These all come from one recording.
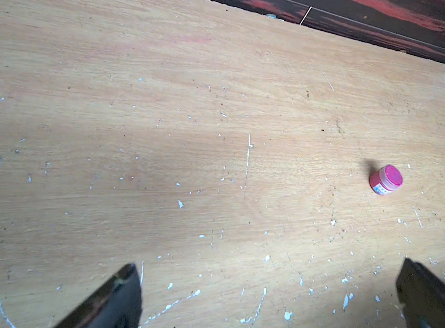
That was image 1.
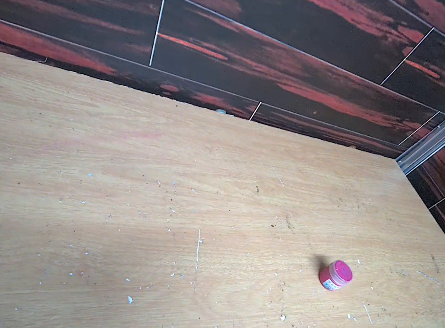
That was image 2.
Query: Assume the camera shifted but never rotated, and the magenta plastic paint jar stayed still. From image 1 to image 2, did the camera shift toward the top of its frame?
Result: yes
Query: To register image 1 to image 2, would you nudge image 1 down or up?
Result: down
